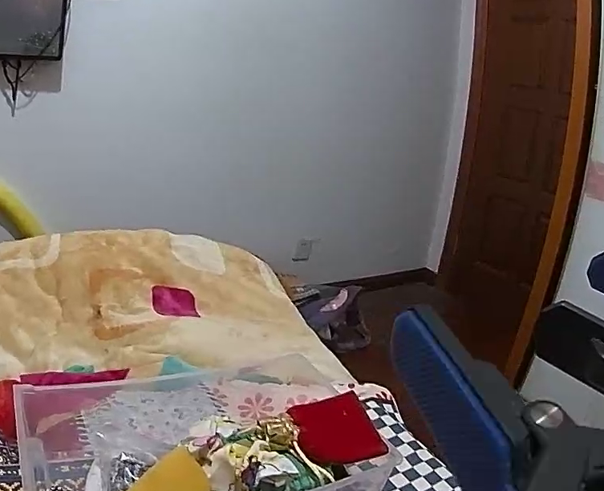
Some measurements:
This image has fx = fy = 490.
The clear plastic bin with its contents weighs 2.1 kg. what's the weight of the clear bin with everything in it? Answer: The bin and its contents weigh 2.1 kg.
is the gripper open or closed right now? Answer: Looks open
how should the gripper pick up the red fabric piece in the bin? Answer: Pinch it gently by a raised edge and lift slowly so it doesn't drag the other items out.
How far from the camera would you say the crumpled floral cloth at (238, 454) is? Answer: 0.30 m
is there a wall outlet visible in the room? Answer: Yes, there's one low on the wall.
